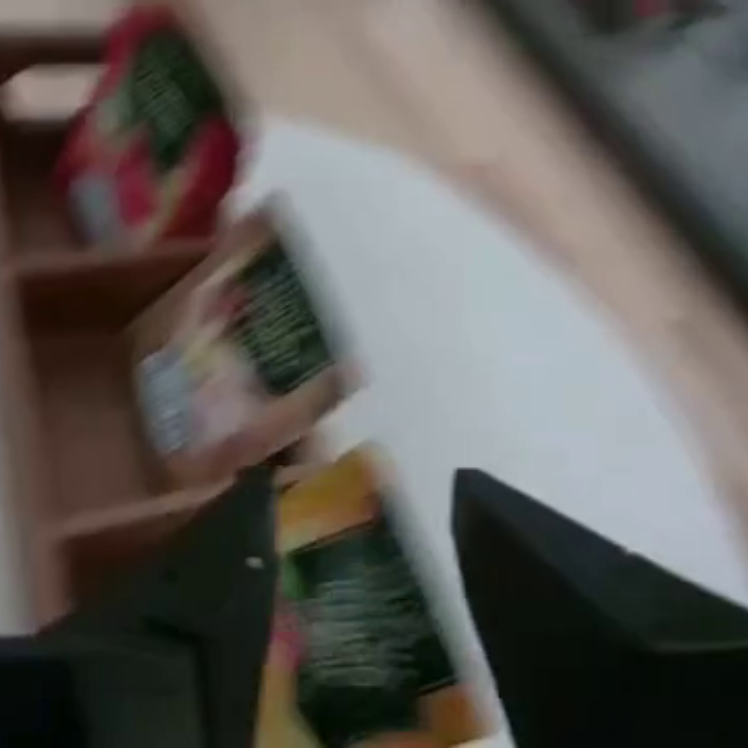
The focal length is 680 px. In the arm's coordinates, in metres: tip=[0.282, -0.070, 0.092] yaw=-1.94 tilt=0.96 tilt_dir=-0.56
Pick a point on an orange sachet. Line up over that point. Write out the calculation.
Orange sachet: at (350, 593)
Where the gripper would land: (287, 584)
Offset right in the image: about 0.013 m
Offset up in the image: about -0.003 m
Image right, in the arm's axes = (cos(yaw), sin(yaw)) = (cos(-1.94), sin(-1.94)) = (-0.361, -0.933)
Image up, in the arm's axes = (-sin(yaw), cos(yaw)) = (0.933, -0.361)
Move = offset right * image right + offset up * image up = 0.013 * (-0.361, -0.933) + (-0.003) * (0.933, -0.361) = (-0.007, -0.011) m
Target = tip + move = (0.282, -0.070) + (-0.007, -0.011) = (0.275, -0.081) m
Distance to move = sqrt((-0.007)^2 + (-0.011)^2) = 0.013 m
Already lined up (within 0.02 m)? 0.013 < 0.02, so yes
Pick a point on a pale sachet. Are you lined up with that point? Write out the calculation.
Pale sachet: at (237, 358)
Where the gripper would land: (287, 584)
Offset right in the image: about -0.013 m
Offset up in the image: about 0.065 m
Image right, in the arm's axes = (cos(yaw), sin(yaw)) = (cos(-1.94), sin(-1.94)) = (-0.361, -0.933)
Image up, in the arm's axes = (-sin(yaw), cos(yaw)) = (0.933, -0.361)
Move = offset right * image right + offset up * image up = -0.013 * (-0.361, -0.933) + 0.065 * (0.933, -0.361) = (0.065, -0.011) m
Target = tip + move = (0.282, -0.070) + (0.065, -0.011) = (0.347, -0.081) m
Distance to move = sqrt(0.065^2 + (-0.011)^2) = 0.066 m
Lined up (within 0.02 m)? 0.066 >= 0.02, so no
